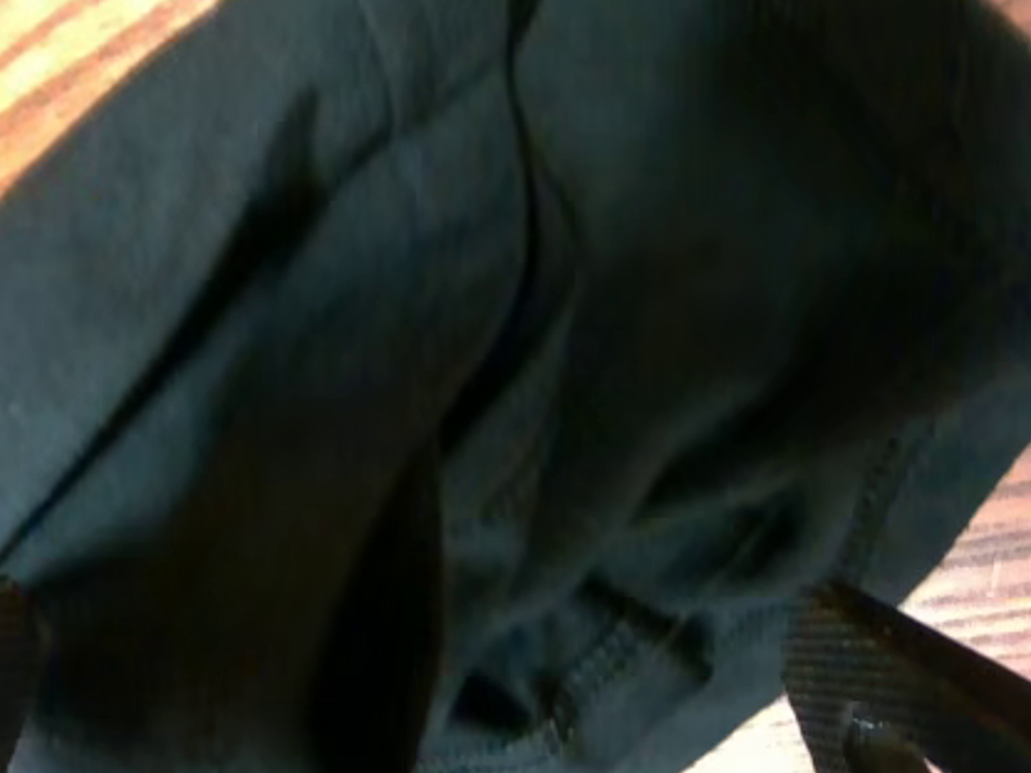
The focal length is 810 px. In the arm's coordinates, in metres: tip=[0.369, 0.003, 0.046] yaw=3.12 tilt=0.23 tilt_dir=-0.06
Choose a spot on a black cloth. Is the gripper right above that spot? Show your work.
Black cloth: pixel (534, 313)
Spot straight below the gripper: (468, 437)
Gap right in the image ≈ 0.009 m
Gap up in the image ≈ 0.020 m
Image right, in the arm's axes = (cos(yaw), sin(yaw)) = (cos(3.12), sin(3.12)) = (-1.000, 0.022)
Image up, in the arm's axes = (-sin(yaw), cos(yaw)) = (-0.022, -1.000)
Move = gap right × image right + gap up × image up = 0.009 × (-1.000, 0.022) + 0.020 × (-0.022, -1.000) = (-0.009, -0.020) m
Target = tip + move = (0.369, 0.003) + (-0.009, -0.020) = (0.360, -0.017) m
Distance to move = √((-0.009)² + (-0.020)²) = 0.022 m
Lined up (within 0.02 m)? 0.022 ≥ 0.02, so no
